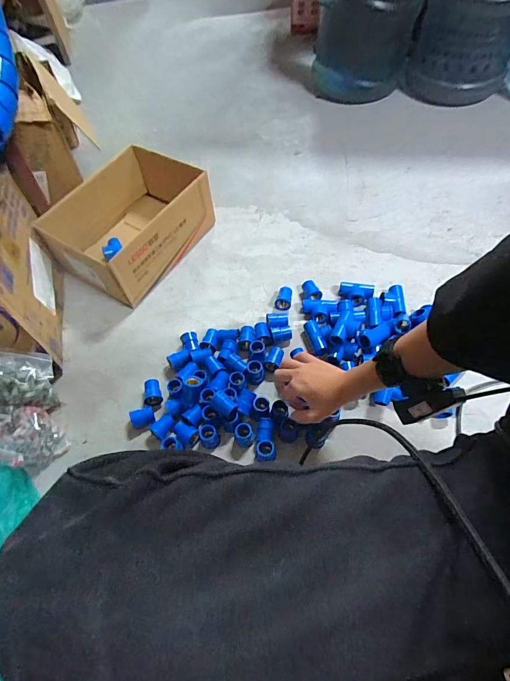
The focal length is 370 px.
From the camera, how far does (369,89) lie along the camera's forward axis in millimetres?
1133

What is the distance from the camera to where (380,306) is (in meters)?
0.712

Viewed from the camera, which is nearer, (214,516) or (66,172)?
(214,516)

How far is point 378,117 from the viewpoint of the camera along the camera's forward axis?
1119 mm

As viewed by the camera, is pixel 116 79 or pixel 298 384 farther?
pixel 116 79

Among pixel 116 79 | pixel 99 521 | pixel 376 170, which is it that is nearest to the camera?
pixel 99 521

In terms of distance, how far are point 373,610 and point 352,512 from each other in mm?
40

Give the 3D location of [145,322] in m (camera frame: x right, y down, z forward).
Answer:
(-0.218, -0.030, 0.736)

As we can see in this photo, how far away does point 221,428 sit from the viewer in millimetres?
595

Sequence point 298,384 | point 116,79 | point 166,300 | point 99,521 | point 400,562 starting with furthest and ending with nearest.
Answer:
1. point 116,79
2. point 166,300
3. point 298,384
4. point 400,562
5. point 99,521

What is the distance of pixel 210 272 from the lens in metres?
0.808

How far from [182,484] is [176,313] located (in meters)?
0.612

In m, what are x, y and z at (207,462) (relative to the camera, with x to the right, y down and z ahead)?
(-0.025, 0.065, 0.189)

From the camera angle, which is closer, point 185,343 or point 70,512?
point 70,512

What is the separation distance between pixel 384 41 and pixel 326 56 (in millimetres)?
200

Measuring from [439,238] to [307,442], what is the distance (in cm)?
54.7

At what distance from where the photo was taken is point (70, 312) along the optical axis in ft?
2.448

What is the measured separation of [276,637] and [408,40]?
55.11 inches

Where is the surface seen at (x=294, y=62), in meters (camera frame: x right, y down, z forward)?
(0.129, -0.920, 1.351)

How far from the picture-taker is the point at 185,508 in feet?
0.497

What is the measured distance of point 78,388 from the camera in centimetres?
64.8

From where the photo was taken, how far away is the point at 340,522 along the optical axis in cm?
16.8
